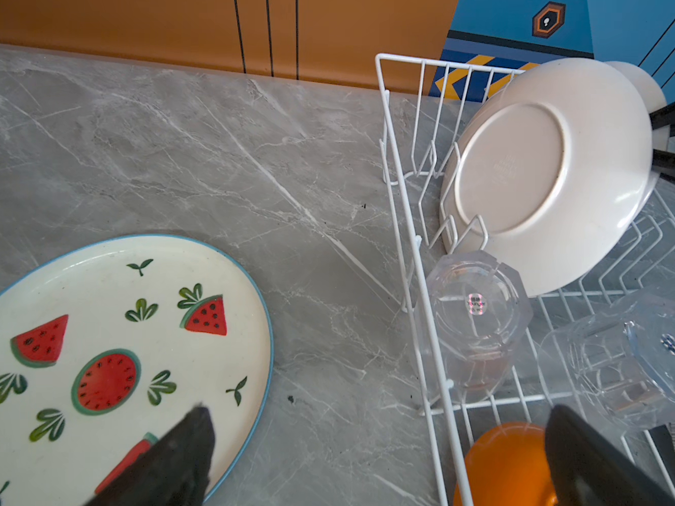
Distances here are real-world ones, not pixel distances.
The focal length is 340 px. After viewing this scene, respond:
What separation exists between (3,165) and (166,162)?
13.5 cm

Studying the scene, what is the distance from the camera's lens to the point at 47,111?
0.400 metres

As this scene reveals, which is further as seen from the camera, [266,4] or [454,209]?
[266,4]

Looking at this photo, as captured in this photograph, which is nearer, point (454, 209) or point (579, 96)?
point (579, 96)

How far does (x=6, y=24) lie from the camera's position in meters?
0.456

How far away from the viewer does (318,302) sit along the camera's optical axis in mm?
315

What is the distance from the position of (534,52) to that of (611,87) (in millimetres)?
306

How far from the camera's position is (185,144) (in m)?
0.394

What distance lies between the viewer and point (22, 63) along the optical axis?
433 millimetres

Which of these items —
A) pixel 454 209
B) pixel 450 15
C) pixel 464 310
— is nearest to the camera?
pixel 464 310

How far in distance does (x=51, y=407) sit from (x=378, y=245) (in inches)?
10.45

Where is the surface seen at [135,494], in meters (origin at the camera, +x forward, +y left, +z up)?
(0.071, 0.036, -0.041)

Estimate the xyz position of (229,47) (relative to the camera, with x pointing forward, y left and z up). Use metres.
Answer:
(0.470, 0.143, 0.261)

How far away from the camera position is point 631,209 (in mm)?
199

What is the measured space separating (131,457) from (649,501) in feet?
0.902

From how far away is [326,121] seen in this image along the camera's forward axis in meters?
0.434

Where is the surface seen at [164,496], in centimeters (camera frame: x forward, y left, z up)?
(7.9, 3.5, -4.6)

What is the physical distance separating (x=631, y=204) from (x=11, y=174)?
0.517 metres

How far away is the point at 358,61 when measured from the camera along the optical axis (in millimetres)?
479

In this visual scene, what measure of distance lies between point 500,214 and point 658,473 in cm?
23.7

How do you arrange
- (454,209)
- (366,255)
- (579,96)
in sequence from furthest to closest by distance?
(366,255)
(454,209)
(579,96)

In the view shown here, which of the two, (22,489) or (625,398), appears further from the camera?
(22,489)

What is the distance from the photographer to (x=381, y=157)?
0.412 m
